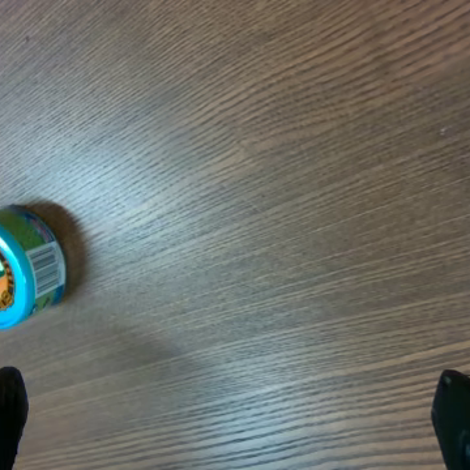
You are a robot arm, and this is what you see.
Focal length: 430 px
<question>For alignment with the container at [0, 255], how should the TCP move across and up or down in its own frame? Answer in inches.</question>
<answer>Left by 5.3 inches, down by 1.7 inches.</answer>
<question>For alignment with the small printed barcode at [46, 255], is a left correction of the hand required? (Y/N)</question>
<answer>Y.</answer>
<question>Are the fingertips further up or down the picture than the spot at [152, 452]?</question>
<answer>Up.</answer>
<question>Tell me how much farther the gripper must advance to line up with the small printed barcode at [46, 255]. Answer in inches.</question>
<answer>6.1 inches.</answer>
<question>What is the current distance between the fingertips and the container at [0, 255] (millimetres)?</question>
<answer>204 millimetres.</answer>
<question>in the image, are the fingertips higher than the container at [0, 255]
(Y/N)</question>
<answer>N.</answer>
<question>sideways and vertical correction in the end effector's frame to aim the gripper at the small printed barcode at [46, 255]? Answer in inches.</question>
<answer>Left by 4.4 inches, down by 1.9 inches.</answer>
